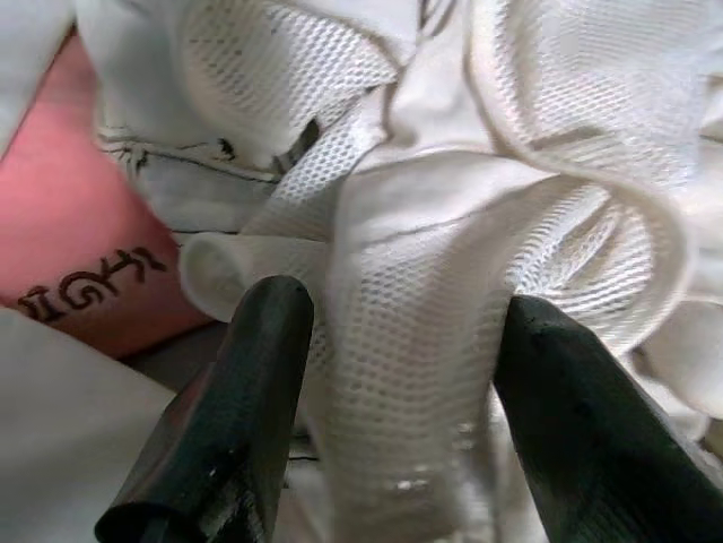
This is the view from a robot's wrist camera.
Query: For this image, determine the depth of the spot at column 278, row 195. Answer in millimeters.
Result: 121 mm
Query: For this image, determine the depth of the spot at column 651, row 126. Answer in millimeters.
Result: 113 mm
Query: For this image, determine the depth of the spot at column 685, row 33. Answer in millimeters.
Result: 115 mm
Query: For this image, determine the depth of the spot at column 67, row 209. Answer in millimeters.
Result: 151 mm
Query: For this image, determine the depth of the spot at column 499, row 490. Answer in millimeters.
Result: 82 mm
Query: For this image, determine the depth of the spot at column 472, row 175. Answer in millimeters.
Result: 105 mm
